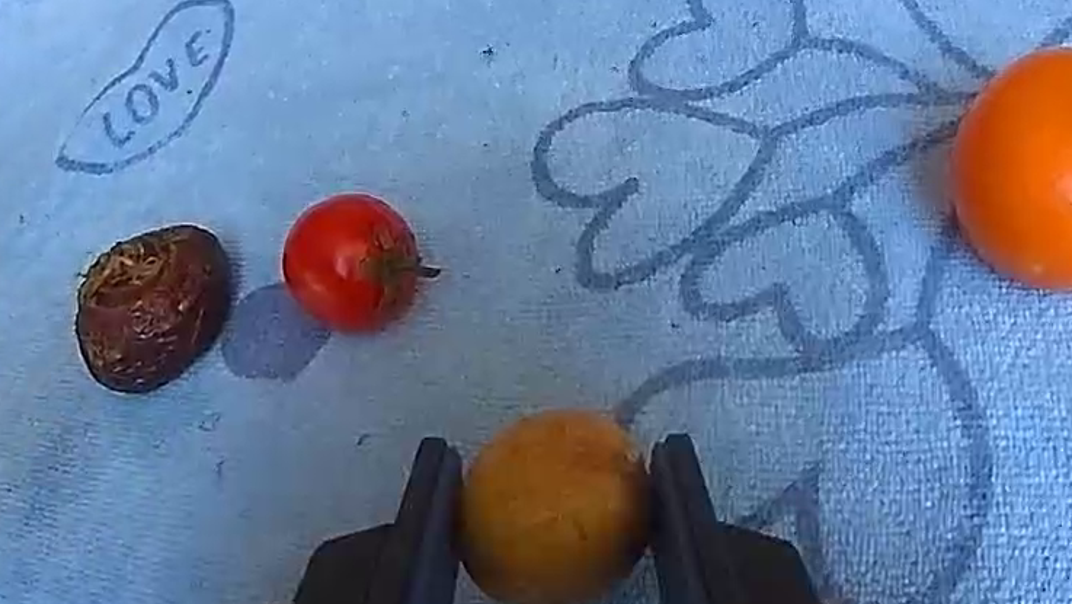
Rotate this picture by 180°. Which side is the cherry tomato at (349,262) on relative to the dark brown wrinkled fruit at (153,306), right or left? left
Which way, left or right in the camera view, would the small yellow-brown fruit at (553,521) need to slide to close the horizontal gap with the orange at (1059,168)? right
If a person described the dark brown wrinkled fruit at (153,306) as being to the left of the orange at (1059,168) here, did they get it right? yes
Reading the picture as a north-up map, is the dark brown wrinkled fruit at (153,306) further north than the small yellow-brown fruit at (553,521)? yes
